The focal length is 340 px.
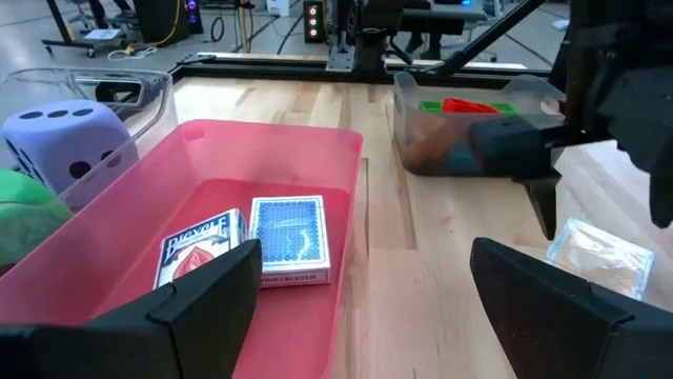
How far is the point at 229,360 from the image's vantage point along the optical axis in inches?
3.23

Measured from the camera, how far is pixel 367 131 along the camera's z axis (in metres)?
0.487

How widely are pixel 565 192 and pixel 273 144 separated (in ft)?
1.060

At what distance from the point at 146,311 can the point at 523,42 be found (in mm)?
4505

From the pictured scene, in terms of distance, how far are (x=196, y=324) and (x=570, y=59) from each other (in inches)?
10.52

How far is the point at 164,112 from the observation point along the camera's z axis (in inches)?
13.00

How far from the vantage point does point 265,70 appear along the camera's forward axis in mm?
656

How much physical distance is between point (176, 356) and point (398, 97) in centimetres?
39.5

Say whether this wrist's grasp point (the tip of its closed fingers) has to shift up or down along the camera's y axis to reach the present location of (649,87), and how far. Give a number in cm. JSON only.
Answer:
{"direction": "up", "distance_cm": 7.7}

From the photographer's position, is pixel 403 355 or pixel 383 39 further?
pixel 383 39

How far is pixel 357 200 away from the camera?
0.356 meters

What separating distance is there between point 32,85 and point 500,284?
0.472 m

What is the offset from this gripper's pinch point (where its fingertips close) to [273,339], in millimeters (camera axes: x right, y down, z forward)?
(-55, 80, 121)

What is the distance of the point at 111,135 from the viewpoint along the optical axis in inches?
12.81

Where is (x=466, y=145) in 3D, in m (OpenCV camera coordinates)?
(0.139, -0.051, 0.372)

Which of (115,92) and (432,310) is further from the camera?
(115,92)

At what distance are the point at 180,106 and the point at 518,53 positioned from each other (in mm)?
3924

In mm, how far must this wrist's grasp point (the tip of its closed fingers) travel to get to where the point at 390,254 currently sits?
192

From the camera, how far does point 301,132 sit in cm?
34.3

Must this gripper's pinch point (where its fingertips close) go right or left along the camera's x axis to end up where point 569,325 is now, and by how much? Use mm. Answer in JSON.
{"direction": "right", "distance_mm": 36}

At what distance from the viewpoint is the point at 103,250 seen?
0.250 meters

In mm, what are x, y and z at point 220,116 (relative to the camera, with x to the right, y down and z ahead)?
(-182, -117, 518)

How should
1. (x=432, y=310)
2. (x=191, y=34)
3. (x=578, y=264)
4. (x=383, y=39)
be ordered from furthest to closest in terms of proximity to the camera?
(x=191, y=34) → (x=383, y=39) → (x=578, y=264) → (x=432, y=310)

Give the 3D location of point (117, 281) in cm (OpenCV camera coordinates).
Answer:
(-17.3, 6.9, 26.2)

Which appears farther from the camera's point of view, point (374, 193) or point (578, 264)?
point (374, 193)

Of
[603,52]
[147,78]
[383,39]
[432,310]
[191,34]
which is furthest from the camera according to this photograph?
[191,34]

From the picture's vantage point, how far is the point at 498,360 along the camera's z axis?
0.221m
